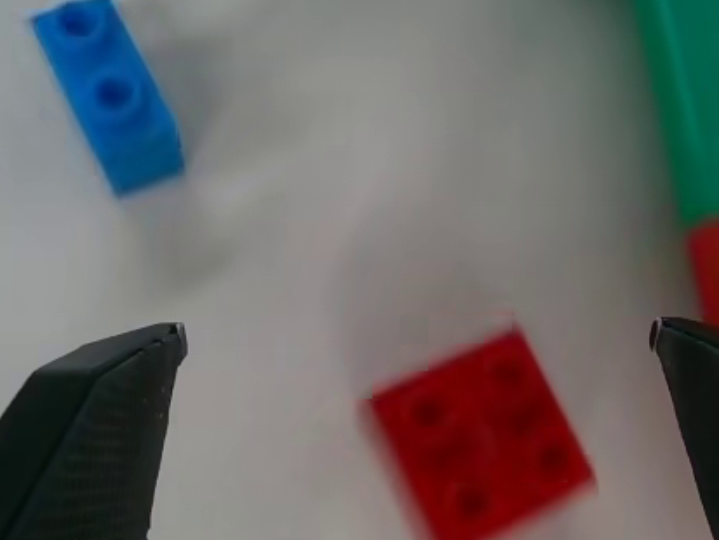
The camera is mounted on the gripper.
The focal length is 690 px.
How far into the scene is the spot at pixel (557, 459), counting from the camera?
=> 13.2cm
What is the depth value of the spot at pixel (93, 14)?
=> 14.4cm
Which is closer: the spot at pixel (484, 256), the spot at pixel (716, 333)?
=> The spot at pixel (716, 333)
how far away is the spot at pixel (403, 258) from the camera in this shot
=> 15.2cm
Need depth of the spot at pixel (255, 209) from the camera.
=> 15.4cm
